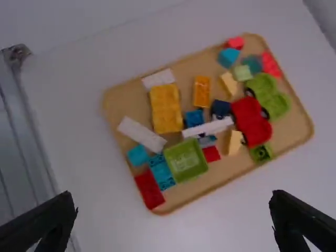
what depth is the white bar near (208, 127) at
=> 37.5 cm
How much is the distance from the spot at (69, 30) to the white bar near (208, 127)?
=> 33.6 cm
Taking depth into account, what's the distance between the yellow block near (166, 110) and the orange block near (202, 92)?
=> 8.1 cm
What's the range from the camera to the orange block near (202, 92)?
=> 40.9 cm
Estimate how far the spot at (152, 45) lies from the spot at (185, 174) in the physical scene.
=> 28.3 cm
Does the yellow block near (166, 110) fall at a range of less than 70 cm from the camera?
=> Yes
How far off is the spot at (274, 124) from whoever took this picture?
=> 42.8 cm
